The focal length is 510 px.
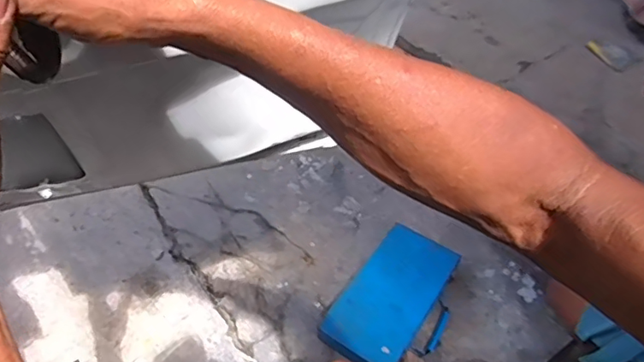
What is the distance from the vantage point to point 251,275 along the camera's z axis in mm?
1051

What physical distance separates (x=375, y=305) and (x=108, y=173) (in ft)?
2.070

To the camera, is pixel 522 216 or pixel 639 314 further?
pixel 522 216

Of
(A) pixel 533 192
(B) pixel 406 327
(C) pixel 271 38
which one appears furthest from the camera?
(B) pixel 406 327

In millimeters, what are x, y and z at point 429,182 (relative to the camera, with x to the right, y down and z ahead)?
(62, 1, 298)

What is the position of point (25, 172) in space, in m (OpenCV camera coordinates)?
(-0.291, -0.008, 0.485)

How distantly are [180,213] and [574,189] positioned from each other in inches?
39.01

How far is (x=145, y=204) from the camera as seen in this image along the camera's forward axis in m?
1.176

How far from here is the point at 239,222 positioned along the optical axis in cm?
114.3

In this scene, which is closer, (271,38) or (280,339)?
(271,38)

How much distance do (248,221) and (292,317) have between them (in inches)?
10.18

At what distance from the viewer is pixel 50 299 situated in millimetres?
1017

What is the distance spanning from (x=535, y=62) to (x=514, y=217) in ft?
4.668

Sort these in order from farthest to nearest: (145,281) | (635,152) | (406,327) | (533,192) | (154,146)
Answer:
(635,152), (145,281), (406,327), (154,146), (533,192)

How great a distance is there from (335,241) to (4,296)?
696 mm

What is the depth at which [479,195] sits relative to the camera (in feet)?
0.974

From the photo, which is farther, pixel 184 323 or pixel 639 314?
pixel 184 323

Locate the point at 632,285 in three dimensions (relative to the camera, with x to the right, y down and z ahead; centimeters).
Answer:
(15.2, 5.1, 25.8)

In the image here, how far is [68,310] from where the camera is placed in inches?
39.44

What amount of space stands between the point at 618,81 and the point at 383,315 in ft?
3.391

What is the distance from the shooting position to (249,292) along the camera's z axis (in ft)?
3.369

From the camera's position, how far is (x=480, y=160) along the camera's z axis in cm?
28.4

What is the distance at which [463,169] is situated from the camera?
0.943 feet
